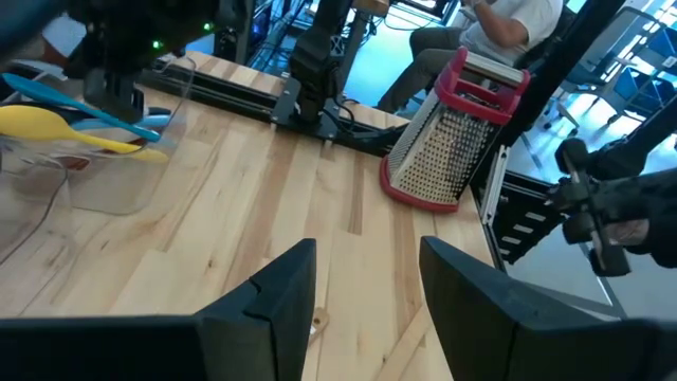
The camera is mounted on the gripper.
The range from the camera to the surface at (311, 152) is 24.6 inches.
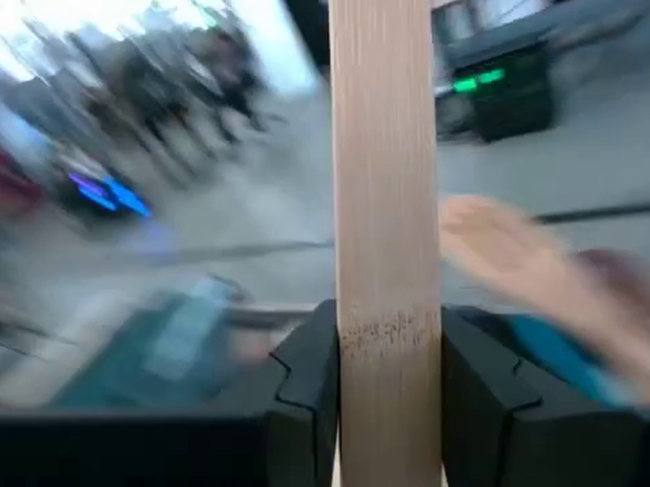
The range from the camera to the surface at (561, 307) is 8.5 inches.
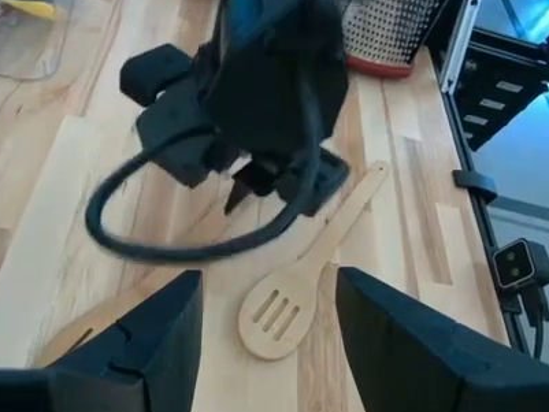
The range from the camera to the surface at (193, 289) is 3.5 inches.
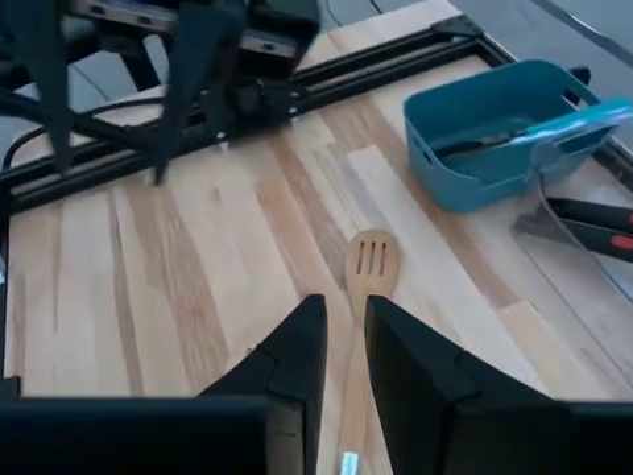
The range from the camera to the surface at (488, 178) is 20.5 inches.
